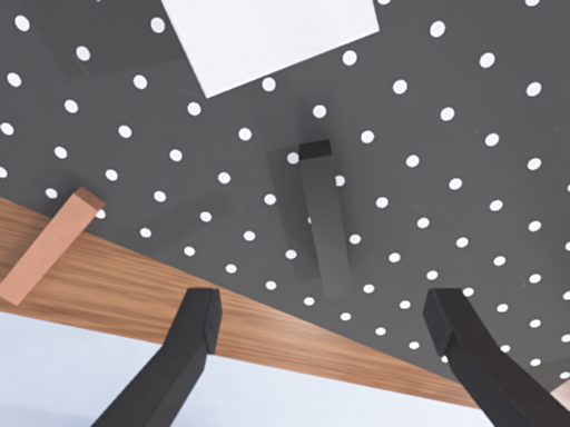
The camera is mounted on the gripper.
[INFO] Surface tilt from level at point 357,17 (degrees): 0°
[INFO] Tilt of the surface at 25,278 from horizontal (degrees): 0°
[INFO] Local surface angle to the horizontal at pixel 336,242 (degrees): 0°
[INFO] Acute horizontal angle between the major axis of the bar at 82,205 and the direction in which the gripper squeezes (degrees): 44°
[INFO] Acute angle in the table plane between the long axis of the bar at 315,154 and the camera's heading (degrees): 15°
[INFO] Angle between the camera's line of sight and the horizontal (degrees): 60°
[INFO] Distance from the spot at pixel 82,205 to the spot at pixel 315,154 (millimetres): 147 mm
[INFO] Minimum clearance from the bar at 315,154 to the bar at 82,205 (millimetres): 130 mm
